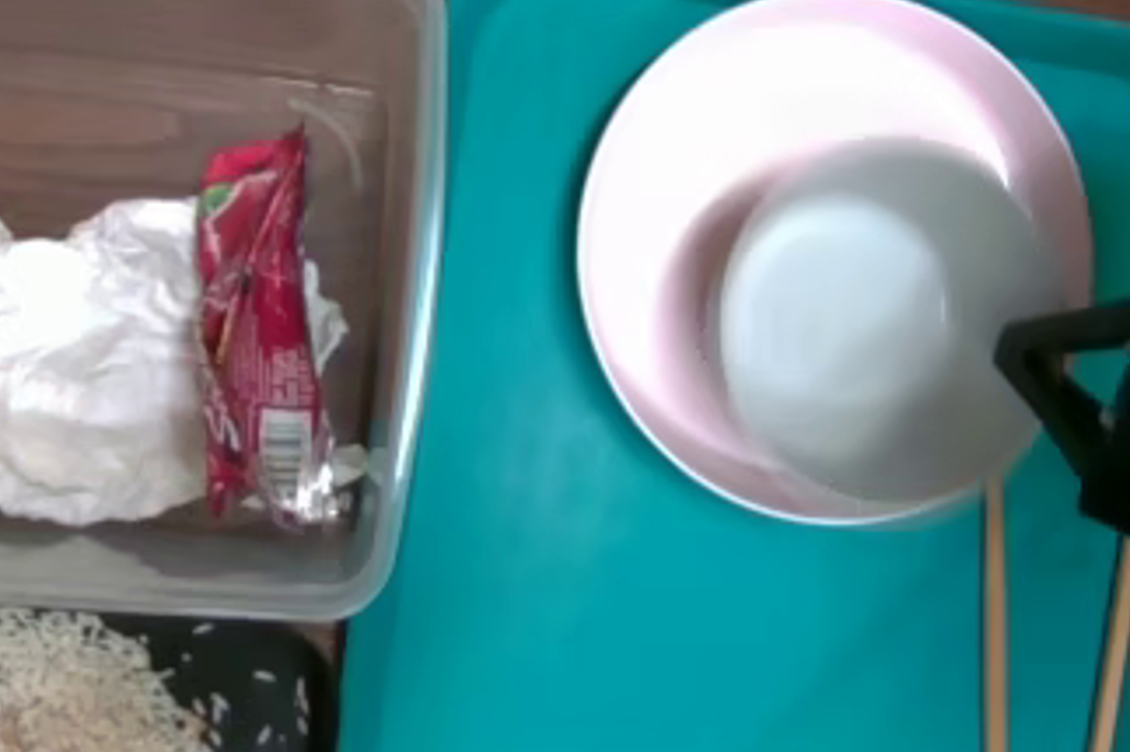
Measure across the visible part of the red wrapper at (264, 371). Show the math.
Real span: about 12.6 cm
Edge pixels: (254, 143), (271, 513)
Span in pixels = sqrt((271 - 254)^2 + (513 - 143)^2) = 370 px
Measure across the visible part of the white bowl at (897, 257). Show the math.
Real span: about 12.7 cm
Edge pixels: (803, 478), (984, 167)
Span in pixels = sqrt((984 - 803)^2 + (478 - 167)^2) = 360 px
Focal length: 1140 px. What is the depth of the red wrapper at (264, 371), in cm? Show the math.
Depth = focal length * real span / span in pixels = 1140 * 12.6 / 370 = 38.8 cm
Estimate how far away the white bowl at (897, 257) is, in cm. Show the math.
Depth = focal length * real span / span in pixels = 1140 * 12.7 / 360 = 40.2 cm
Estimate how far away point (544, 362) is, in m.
0.410
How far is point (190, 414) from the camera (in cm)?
35.8
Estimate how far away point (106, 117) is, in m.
0.393
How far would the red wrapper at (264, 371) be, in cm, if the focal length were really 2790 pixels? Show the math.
Depth = focal length * real span / span in pixels = 2790 * 12.6 / 370 = 95.0 cm
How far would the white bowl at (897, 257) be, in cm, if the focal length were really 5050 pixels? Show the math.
Depth = focal length * real span / span in pixels = 5050 * 12.7 / 360 = 178.2 cm
